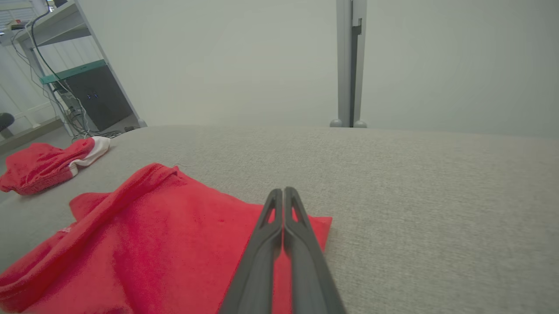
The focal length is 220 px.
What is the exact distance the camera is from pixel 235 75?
74.2 centimetres

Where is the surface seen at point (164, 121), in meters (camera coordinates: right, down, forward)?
(-0.550, -0.251, 1.035)

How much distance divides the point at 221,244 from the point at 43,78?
7.152 feet

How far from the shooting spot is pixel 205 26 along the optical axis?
68.0 centimetres

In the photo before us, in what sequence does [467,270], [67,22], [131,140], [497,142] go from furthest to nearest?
1. [67,22]
2. [131,140]
3. [497,142]
4. [467,270]

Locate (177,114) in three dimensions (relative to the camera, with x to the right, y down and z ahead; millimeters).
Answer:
(-455, -268, 970)

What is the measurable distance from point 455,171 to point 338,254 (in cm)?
17.3

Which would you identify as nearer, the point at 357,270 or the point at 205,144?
the point at 357,270

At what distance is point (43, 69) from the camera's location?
140.4 centimetres

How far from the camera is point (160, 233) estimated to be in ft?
0.558

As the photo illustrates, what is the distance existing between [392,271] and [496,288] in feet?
0.214

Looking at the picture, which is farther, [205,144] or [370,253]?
[205,144]

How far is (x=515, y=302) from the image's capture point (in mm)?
127

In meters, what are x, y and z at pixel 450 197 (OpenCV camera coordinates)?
(0.164, 0.023, 0.202)

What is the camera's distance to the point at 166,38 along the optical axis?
0.760 meters

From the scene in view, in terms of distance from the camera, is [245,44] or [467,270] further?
[245,44]

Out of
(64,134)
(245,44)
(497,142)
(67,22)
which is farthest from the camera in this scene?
(64,134)

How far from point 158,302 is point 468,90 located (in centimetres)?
70.5

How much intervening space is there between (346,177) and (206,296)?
183mm

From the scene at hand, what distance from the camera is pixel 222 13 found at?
2.088 ft

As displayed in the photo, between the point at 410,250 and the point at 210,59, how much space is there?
0.810 meters

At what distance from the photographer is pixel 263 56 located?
0.665 metres

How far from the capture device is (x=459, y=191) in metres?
0.207
